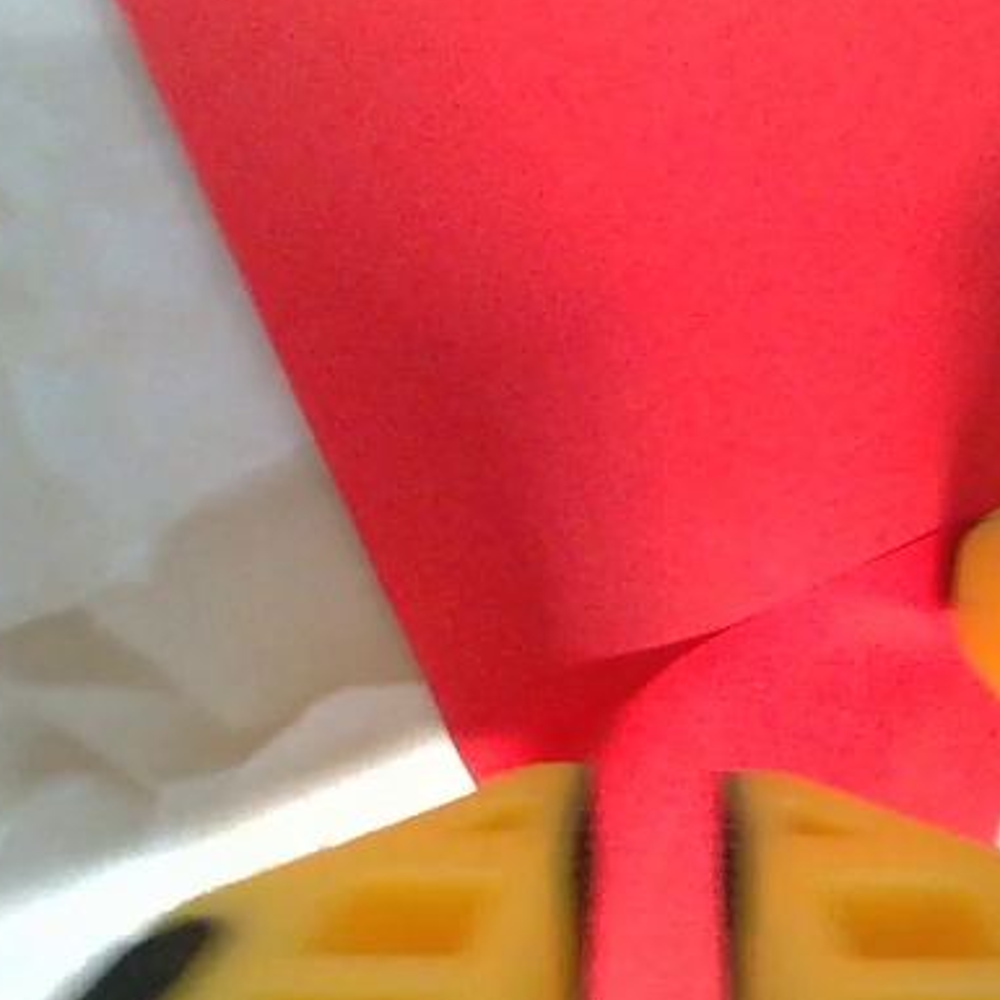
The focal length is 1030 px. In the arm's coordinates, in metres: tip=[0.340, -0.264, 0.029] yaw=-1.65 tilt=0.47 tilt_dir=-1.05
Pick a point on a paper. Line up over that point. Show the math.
Paper: at (616, 203)
Going straight down, the gripper lands at: (591, 728)
Gap right in the image ≈ 0.003 m
Gap up in the image ≈ 0.055 m
Image right, in the arm's axes = (cos(yaw), sin(yaw)) = (cos(-1.65), sin(-1.65)) = (-0.079, -0.997)
Image up, in the arm's axes = (-sin(yaw), cos(yaw)) = (0.997, -0.079)
Move = gap right × image right + gap up × image up = 0.003 × (-0.079, -0.997) + 0.055 × (0.997, -0.079) = (0.055, -0.007) m
Target = tip + move = (0.340, -0.264) + (0.055, -0.007) = (0.395, -0.271) m
Distance to move = √(0.055² + (-0.007)²) = 0.055 m
Lined up before moving (within 0.02 m)? 0.055 ≥ 0.02, so no
